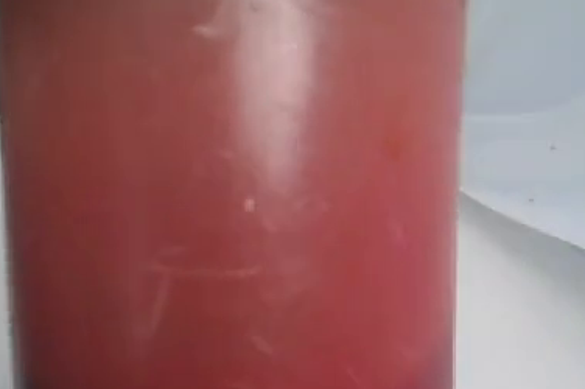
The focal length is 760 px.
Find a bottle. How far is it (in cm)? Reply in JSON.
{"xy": [231, 274], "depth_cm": 8.8}
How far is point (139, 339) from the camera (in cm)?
9.0
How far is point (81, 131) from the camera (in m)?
0.087
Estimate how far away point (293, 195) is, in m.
0.088
